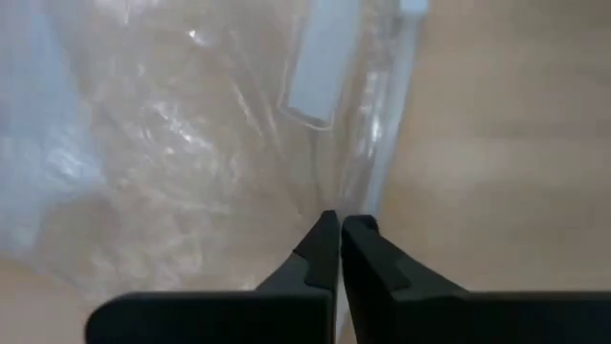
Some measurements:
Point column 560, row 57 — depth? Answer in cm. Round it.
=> about 10 cm
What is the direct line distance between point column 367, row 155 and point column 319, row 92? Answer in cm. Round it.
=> about 3 cm
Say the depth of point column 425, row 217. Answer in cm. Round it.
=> about 11 cm
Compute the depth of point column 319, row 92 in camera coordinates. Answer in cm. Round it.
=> about 11 cm
